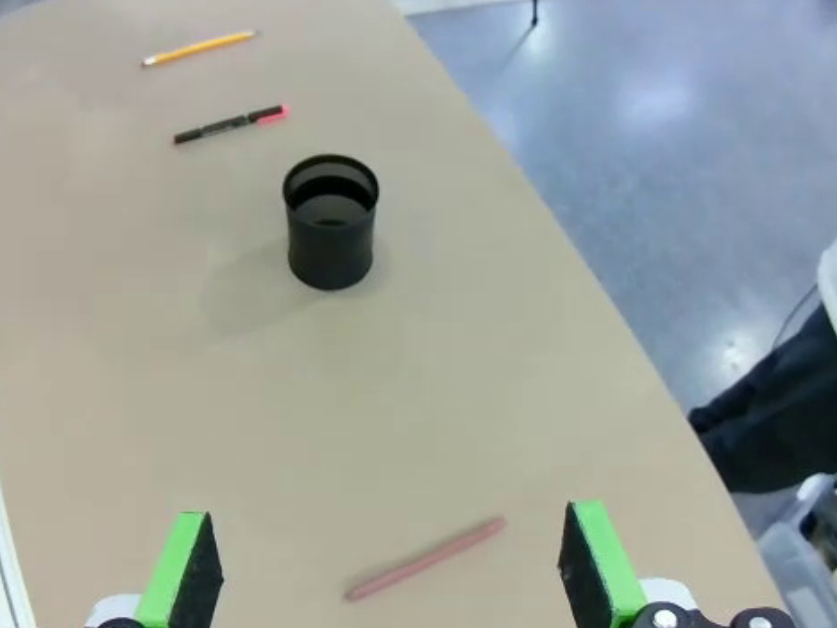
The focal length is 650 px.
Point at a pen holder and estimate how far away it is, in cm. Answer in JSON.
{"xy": [329, 188], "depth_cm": 56.8}
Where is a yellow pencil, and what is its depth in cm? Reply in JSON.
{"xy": [245, 34], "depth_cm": 77.1}
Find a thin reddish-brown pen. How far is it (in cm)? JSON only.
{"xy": [489, 528], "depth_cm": 50.9}
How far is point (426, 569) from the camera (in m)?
0.495
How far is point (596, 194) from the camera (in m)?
1.931
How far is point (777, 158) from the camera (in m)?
2.121
